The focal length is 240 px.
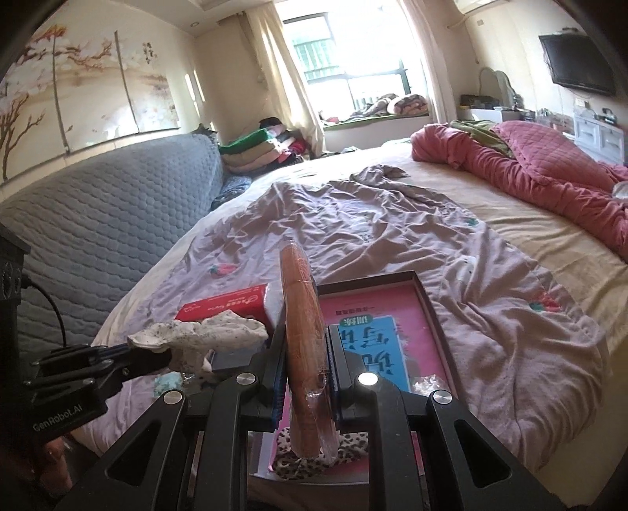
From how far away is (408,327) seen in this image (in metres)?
0.32

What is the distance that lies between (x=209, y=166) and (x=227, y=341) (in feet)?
5.66

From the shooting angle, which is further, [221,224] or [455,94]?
[455,94]

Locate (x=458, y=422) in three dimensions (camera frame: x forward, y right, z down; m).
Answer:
(0.053, 0.046, 0.047)

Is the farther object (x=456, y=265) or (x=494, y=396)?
(x=456, y=265)

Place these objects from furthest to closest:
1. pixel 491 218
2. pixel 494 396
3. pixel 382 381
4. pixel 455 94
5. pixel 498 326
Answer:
pixel 455 94 > pixel 491 218 > pixel 498 326 > pixel 494 396 > pixel 382 381

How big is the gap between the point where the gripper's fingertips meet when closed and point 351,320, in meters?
0.25

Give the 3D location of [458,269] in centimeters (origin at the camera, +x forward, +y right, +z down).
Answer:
(37.0, 26.2, 0.0)

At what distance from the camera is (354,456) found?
0.593ft

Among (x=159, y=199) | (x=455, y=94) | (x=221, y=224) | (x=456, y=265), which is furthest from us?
(x=455, y=94)

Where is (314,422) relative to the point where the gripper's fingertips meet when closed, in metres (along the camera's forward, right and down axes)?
(-0.047, 0.001, 0.024)

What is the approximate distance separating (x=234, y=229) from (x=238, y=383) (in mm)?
774

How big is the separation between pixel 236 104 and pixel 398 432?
10.420 ft

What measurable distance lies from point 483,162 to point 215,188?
5.178 ft

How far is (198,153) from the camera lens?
4.744 ft

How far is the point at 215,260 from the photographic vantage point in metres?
0.68

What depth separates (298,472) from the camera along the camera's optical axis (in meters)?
0.17

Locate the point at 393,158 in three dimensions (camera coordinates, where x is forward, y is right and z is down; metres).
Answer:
(1.201, 0.467, -0.615)

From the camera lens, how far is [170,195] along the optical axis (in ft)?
3.57

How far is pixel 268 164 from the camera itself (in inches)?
72.63

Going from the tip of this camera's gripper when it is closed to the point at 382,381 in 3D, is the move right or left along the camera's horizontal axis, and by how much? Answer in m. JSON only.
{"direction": "right", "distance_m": 0.025}

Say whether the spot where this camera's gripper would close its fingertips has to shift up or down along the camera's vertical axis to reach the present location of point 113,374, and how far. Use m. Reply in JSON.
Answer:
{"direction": "down", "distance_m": 0.019}

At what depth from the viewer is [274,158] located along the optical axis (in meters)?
1.82

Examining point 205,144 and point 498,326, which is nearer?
point 498,326

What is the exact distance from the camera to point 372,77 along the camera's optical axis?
2.67 meters

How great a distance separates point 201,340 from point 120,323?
25.13 inches

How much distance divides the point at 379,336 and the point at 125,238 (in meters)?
0.95
